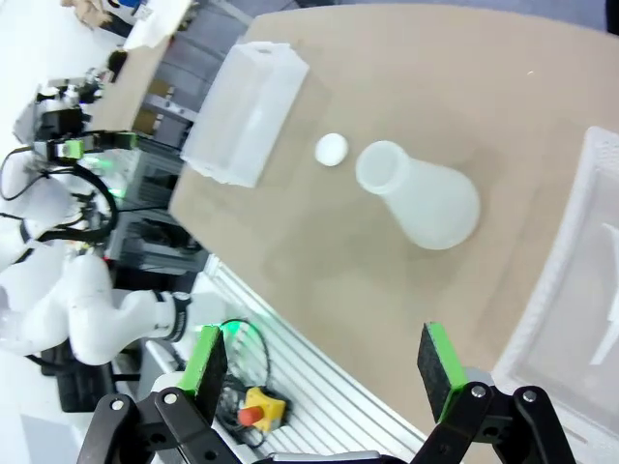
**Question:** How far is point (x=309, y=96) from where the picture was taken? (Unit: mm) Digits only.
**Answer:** 613

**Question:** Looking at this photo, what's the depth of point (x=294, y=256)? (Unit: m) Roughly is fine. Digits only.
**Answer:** 0.57

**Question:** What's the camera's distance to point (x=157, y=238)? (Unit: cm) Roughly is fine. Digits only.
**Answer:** 208

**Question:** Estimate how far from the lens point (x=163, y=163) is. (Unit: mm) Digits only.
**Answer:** 1679

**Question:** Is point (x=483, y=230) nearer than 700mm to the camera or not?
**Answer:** Yes

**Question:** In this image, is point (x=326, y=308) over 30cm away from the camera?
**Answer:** Yes

